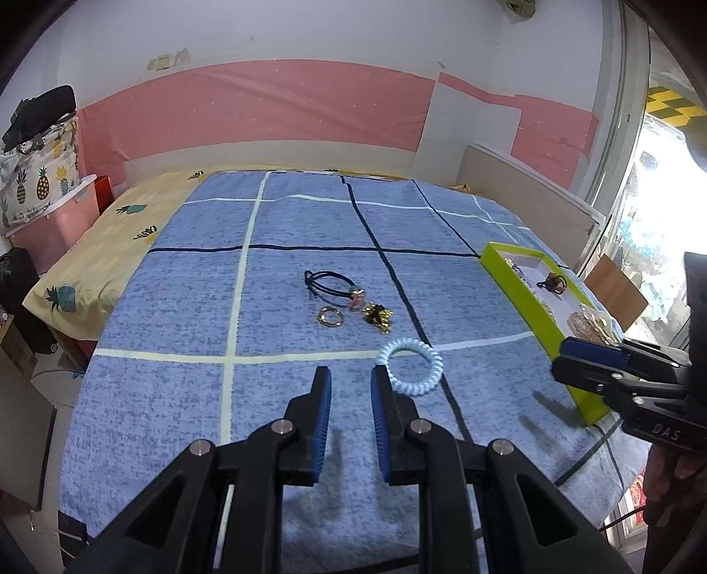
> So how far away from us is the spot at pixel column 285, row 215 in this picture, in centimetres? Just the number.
37
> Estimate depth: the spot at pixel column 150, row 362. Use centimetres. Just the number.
17
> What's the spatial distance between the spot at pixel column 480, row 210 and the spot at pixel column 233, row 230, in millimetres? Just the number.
516
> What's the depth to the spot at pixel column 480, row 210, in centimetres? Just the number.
54
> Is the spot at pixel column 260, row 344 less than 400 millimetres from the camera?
Yes
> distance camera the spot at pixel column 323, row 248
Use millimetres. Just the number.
317
